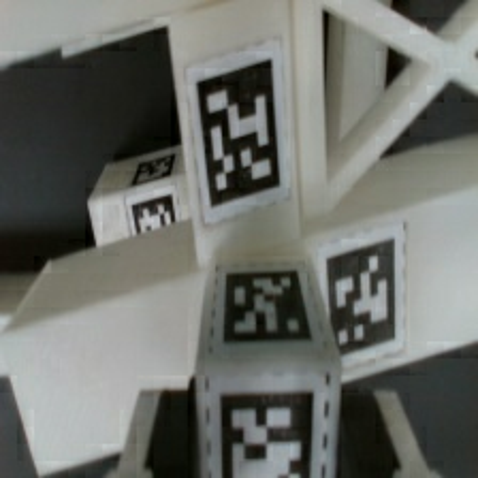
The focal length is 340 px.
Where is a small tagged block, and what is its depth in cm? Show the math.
Position in the image: (267, 385)
Opposite edges: (199, 370), (338, 370)
Apparent size = 338 - 199 = 139 px
Actual size ≈ 2.8 cm
Distance = focal length · actual size / apparent size = 340 · 2.8 / 139 = 6.8 cm
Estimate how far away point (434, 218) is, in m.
0.11
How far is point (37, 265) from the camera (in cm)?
21.1
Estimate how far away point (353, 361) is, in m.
0.12
